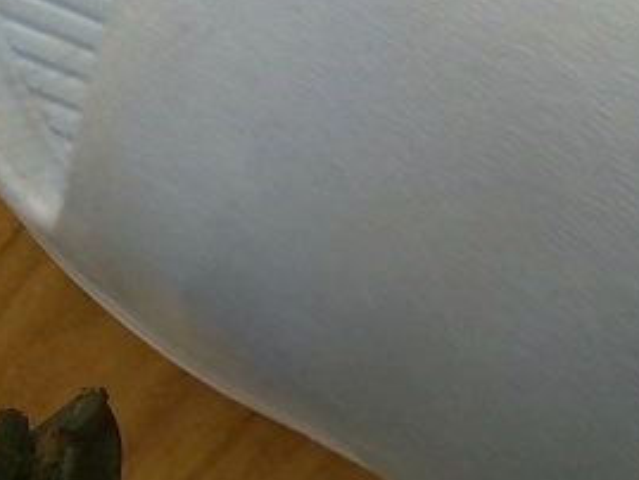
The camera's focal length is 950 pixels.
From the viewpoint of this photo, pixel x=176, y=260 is 100 millimeters away.
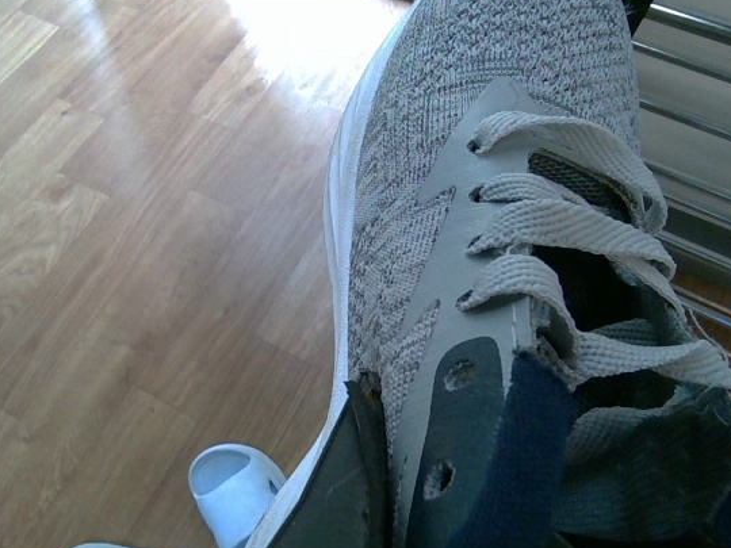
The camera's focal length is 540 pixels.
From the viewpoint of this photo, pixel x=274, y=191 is 788 millimeters away.
